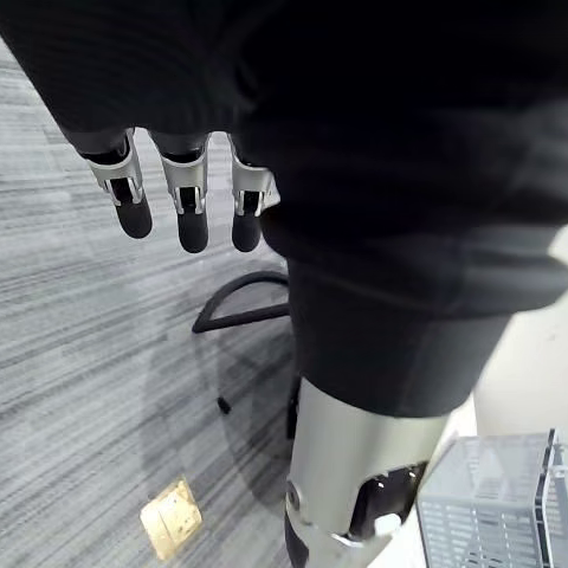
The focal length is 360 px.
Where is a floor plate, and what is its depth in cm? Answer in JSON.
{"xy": [169, 518], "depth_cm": 71.8}
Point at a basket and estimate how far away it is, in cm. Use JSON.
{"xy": [488, 504], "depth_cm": 59.1}
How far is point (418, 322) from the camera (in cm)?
5.3
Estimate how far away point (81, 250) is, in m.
0.672
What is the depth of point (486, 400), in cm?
112.9
